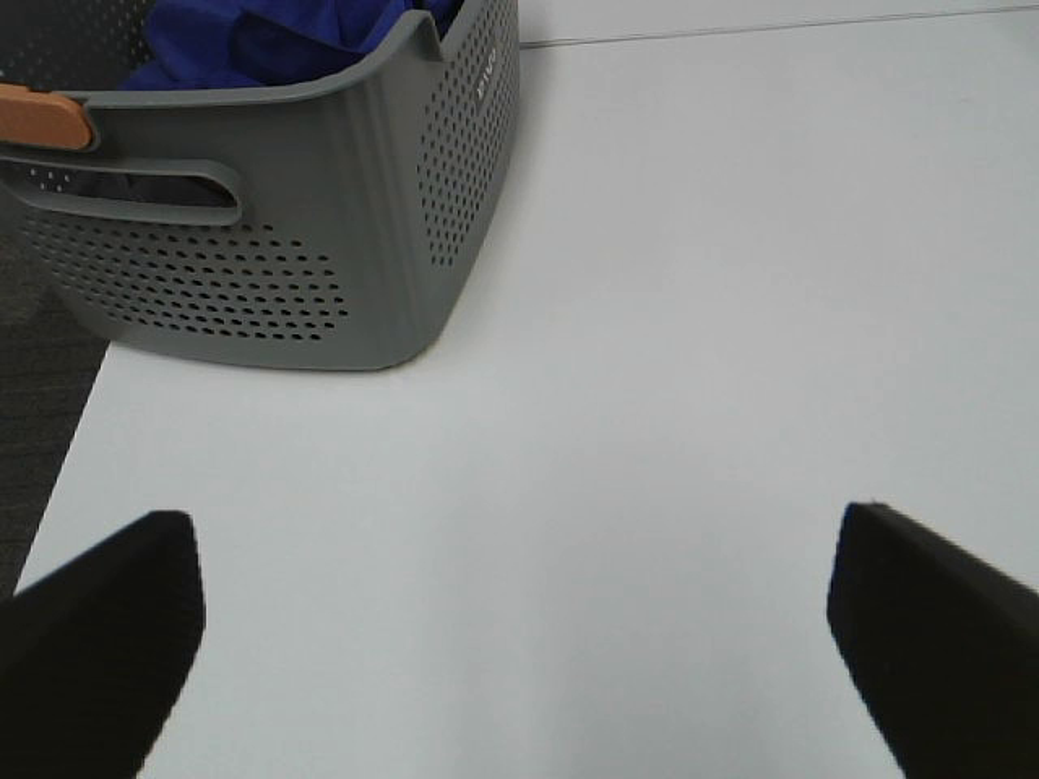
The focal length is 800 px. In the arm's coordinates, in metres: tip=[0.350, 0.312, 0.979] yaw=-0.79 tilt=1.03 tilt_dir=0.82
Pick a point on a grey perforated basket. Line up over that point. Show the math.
Grey perforated basket: pixel (294, 244)
Going straight down, the gripper lands: below the picture
Offset right in the picture ≈ -0.111 m
Offset up in the picture ≈ 0.226 m
Picture right, in the arm's axes = (cos(yaw), sin(yaw)) = (cos(-0.79), sin(-0.79)) = (0.704, -0.710)
Picture up, in the arm's axes = (-sin(yaw), cos(yaw)) = (0.710, 0.704)
Move = offset right × picture right + offset up × picture up = -0.111 × (0.704, -0.710) + 0.226 × (0.710, 0.704) = (0.082, 0.238) m
Goal = tip + move = (0.350, 0.312) + (0.082, 0.238) = (0.432, 0.550) m
Length of the move = √(0.082² + 0.238²) = 0.252 m
Lined up before moving (within 0.02 m)? 0.252 ≥ 0.02, so no
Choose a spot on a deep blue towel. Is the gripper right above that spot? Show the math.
Deep blue towel: pixel (284, 39)
Going straight down, the gripper lands: below the picture
Offset right in the picture ≈ -0.145 m
Offset up in the picture ≈ 0.400 m
Picture right, in the arm's axes = (cos(yaw), sin(yaw)) = (cos(-0.79), sin(-0.79)) = (0.704, -0.710)
Picture up, in the arm's axes = (-sin(yaw), cos(yaw)) = (0.710, 0.704)
Move = offset right × picture right + offset up × picture up = -0.145 × (0.704, -0.710) + 0.400 × (0.710, 0.704) = (0.182, 0.385) m
Goal = tip + move = (0.350, 0.312) + (0.182, 0.385) = (0.532, 0.697) m
Length of the move = √(0.182² + 0.385²) = 0.426 m
Lined up (within 0.02 m)? 0.426 ≥ 0.02, so no
